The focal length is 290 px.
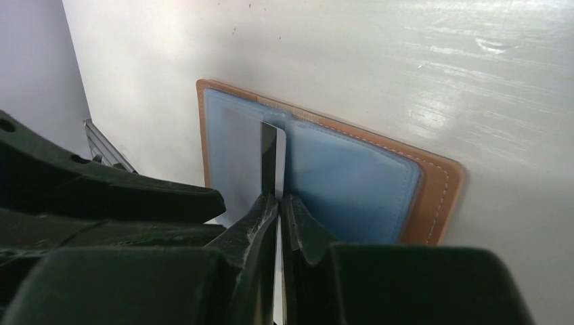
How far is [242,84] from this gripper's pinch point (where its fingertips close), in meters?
0.067

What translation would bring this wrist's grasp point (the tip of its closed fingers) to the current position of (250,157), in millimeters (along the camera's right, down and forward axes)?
(-17, -20, 20)

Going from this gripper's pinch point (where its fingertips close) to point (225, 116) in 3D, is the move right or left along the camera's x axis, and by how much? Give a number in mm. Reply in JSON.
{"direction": "left", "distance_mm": 34}

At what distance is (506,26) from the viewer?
0.075m

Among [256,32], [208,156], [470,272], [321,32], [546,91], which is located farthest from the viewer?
[208,156]

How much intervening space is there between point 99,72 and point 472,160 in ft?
1.464

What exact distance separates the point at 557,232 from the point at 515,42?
52mm

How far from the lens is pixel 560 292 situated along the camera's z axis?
0.269 ft

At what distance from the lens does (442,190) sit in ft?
0.317

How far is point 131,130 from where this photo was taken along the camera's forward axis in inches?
13.90

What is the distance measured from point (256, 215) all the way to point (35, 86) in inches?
22.92

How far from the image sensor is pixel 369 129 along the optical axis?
0.113 m

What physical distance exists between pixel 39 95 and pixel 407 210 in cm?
62.3

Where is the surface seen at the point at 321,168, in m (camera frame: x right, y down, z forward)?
(0.017, 0.003, 0.131)

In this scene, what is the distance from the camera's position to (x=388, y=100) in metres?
0.104

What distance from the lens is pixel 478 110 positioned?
8.4cm

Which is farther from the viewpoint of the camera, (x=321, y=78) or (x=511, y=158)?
(x=321, y=78)

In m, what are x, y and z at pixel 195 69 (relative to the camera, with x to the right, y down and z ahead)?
(-0.061, -0.063, 0.199)

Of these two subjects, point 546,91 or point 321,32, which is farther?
point 321,32

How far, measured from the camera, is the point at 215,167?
0.664 feet

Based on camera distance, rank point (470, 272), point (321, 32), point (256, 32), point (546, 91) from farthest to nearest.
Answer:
point (256, 32)
point (321, 32)
point (546, 91)
point (470, 272)

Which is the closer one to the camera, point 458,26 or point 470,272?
point 470,272

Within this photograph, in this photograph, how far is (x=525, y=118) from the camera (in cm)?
7.7

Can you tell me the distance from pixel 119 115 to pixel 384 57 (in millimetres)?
371

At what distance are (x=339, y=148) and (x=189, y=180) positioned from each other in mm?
179

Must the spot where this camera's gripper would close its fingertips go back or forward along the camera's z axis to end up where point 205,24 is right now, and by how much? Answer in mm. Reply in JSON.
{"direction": "forward", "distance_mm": 26}

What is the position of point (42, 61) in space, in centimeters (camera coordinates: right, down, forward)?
(-40.4, -16.6, 48.2)
